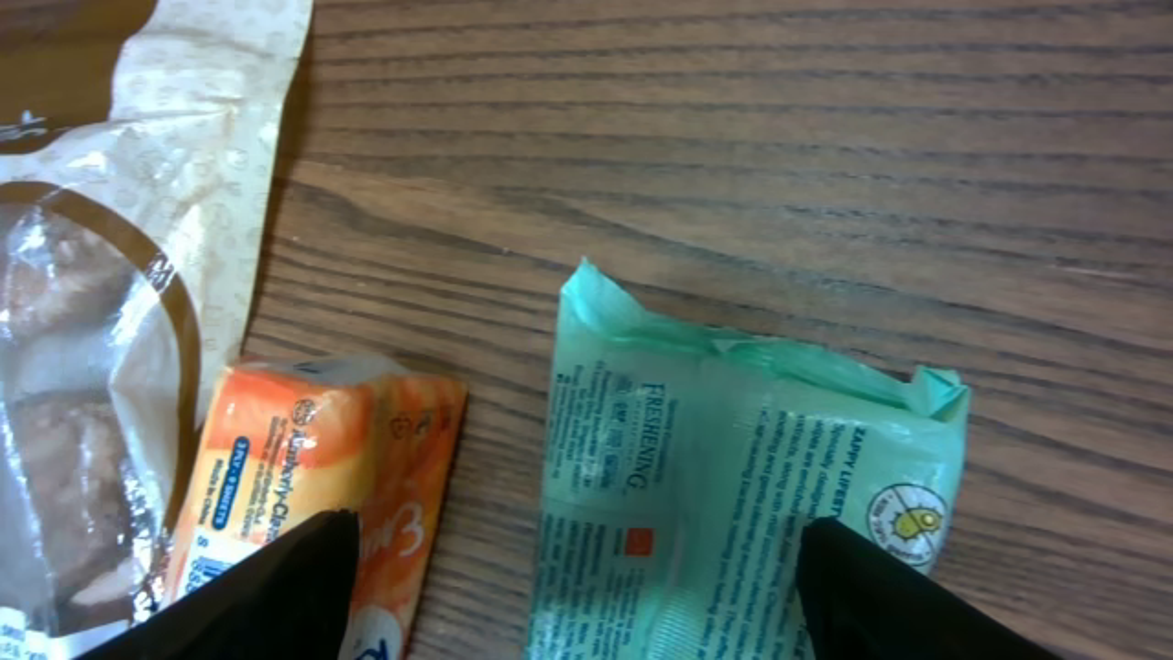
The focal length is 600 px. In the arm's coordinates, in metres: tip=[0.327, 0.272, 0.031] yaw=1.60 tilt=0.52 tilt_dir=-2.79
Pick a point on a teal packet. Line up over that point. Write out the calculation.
Teal packet: pixel (730, 433)
Where the gripper would land: (593, 525)
Error right in the image ≈ 0.023 m
Error up in the image ≈ 0.016 m
Image right, in the arm's axes = (cos(yaw), sin(yaw)) = (cos(1.60), sin(1.60)) = (-0.029, 1.000)
Image up, in the arm's axes = (-sin(yaw), cos(yaw)) = (-1.000, -0.029)
Move = error right × image right + error up × image up = 0.023 × (-0.029, 1.000) + 0.016 × (-1.000, -0.029) = (-0.017, 0.023) m
Target = tip + move = (0.327, 0.272) + (-0.017, 0.023) = (0.310, 0.295) m
Length of the move = √((-0.017)² + 0.023²) = 0.029 m
Already lined up (within 0.02 m)? 0.029 ≥ 0.02, so no
